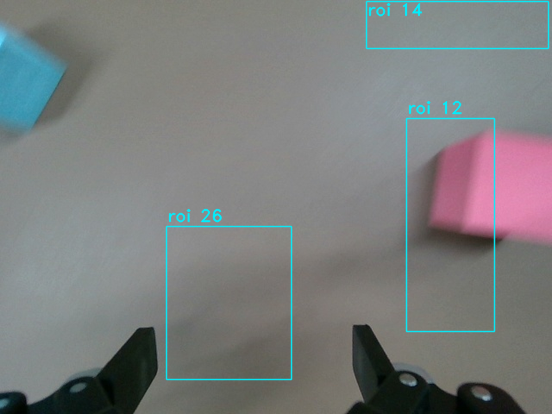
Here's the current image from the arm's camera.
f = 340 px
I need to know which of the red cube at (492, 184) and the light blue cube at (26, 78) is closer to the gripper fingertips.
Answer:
The red cube.
